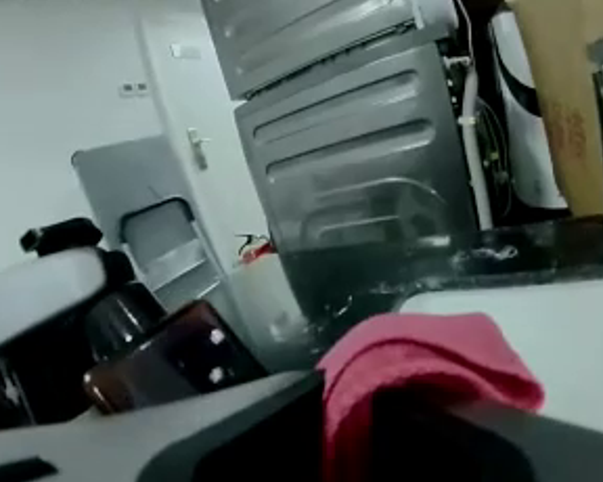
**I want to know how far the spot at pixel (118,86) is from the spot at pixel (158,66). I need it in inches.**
15.0 in

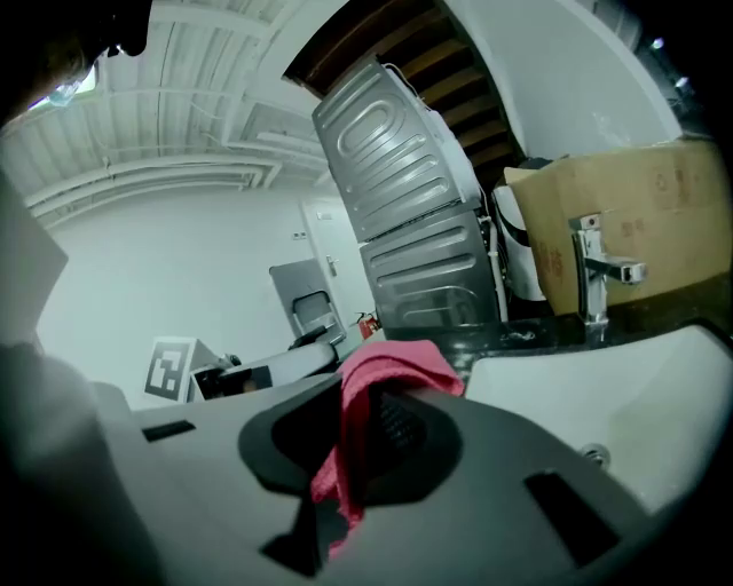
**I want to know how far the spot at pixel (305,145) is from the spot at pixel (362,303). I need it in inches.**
90.5 in

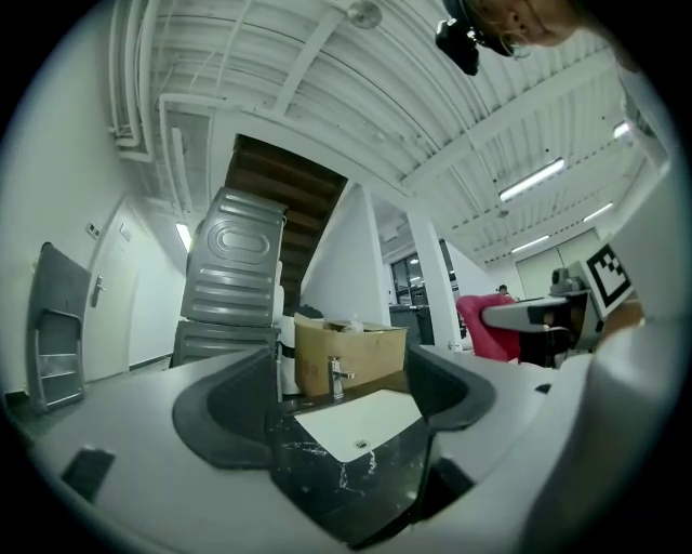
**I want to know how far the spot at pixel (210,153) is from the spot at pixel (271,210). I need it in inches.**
42.3 in

